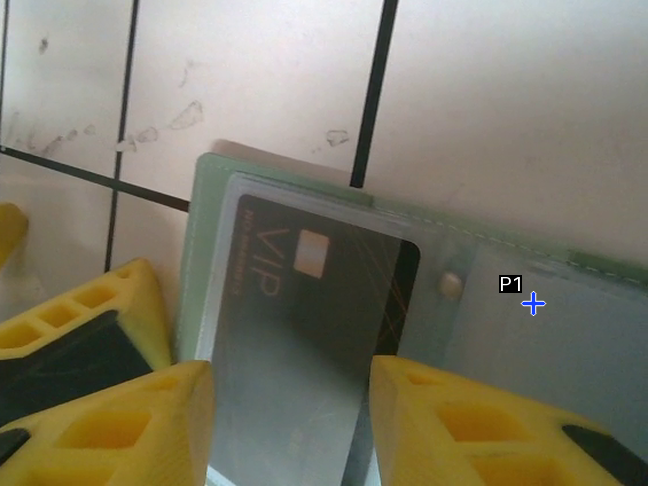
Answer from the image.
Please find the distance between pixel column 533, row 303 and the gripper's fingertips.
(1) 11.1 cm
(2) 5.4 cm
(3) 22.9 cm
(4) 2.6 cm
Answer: (2) 5.4 cm
